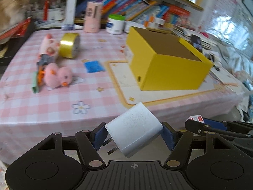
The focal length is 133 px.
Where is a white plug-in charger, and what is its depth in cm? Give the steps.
Position in the image: (134, 129)
Edge pixels: (124, 113), (146, 145)
Size in the image = √((146 − 124)² + (145 − 113)²) = 39 px
Actual size ≈ 3.8 cm
Distance = focal length × actual size ÷ size in the image = 133 × 3.8 ÷ 39 = 13.0 cm
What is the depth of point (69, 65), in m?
0.371
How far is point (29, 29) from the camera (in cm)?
44.8
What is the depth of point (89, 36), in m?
0.566
